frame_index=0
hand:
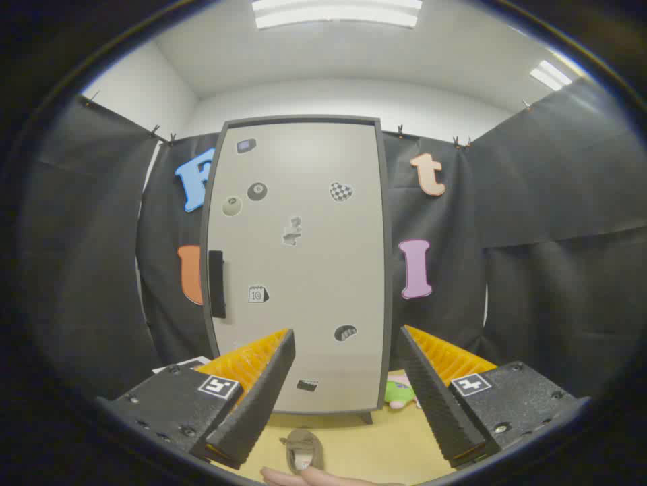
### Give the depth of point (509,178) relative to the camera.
~63.1 centimetres.

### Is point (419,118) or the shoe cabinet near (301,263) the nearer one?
The shoe cabinet near (301,263).

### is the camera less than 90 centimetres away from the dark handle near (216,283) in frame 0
Yep.

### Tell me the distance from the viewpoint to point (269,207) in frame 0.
~42.8 centimetres.

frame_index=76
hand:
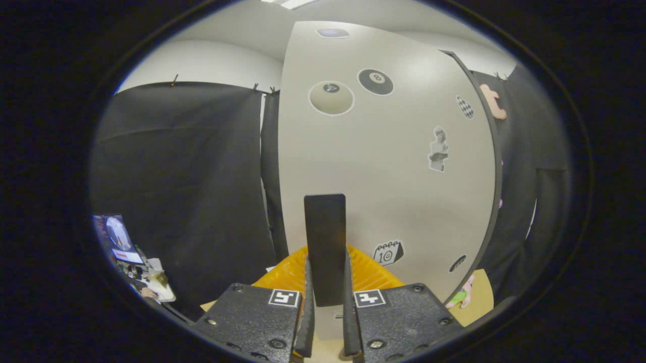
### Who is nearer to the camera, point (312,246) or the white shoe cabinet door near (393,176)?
Point (312,246).

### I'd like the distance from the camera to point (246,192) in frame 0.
~43.2 centimetres.

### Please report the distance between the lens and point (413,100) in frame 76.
~16.8 centimetres.

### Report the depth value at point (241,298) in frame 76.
~5.5 centimetres.

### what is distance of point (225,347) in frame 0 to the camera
~39.0 centimetres.

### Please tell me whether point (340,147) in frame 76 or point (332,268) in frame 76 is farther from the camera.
Point (340,147) in frame 76.

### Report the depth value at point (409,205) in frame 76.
~17.4 centimetres.

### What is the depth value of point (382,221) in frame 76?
~16.8 centimetres.

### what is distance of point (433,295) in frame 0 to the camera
~108.0 centimetres.

